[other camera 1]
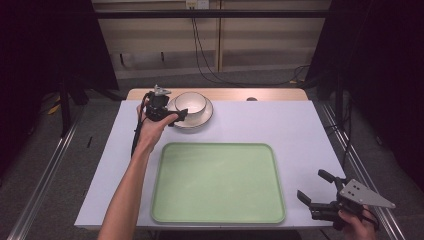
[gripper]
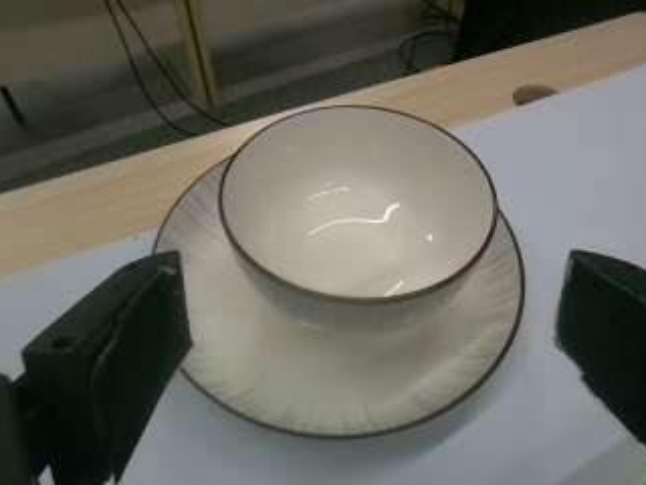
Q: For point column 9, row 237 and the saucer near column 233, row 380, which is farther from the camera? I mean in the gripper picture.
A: point column 9, row 237
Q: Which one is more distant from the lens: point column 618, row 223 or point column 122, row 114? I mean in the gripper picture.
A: point column 122, row 114
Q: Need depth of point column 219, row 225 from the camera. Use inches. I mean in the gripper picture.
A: 10
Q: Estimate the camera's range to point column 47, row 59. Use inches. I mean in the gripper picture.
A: 42
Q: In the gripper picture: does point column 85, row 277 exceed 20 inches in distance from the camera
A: No.
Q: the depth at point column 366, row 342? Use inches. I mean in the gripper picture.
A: 8
